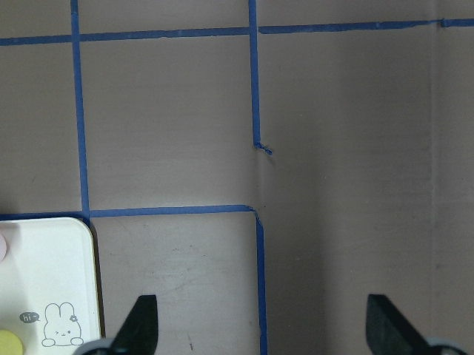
In the gripper's own frame, the bunny drawing at (61, 328)'s up/down displacement from the approach line is 191 millimetres down.
The bunny drawing at (61, 328) has a depth from the camera of 485 millimetres.
Relative to the end effector, the bunny drawing at (61, 328) falls on the left.
